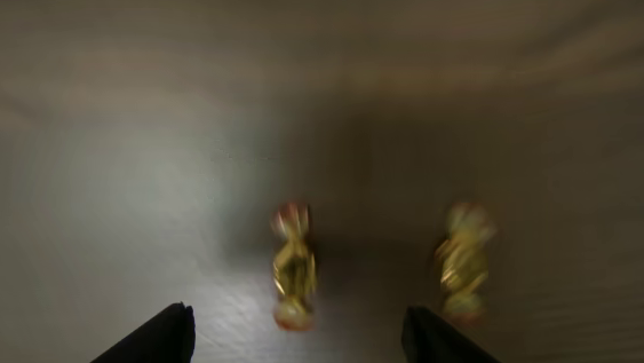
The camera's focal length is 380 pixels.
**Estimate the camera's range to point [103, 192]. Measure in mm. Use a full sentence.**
The distance from the camera to point [103, 192] is 166 mm.

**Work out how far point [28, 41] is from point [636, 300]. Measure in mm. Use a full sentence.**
The straight-line distance between point [28, 41] and point [636, 300] is 316 mm.

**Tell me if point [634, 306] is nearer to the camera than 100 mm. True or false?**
false

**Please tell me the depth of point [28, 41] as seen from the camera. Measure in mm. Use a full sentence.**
Relative to the camera, point [28, 41] sits at a depth of 160 mm.

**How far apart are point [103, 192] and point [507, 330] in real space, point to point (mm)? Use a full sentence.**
In the real scene, point [103, 192] and point [507, 330] are separated by 206 mm, point to point.

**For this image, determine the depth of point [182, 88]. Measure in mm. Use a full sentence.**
The camera sees point [182, 88] at a depth of 168 mm.

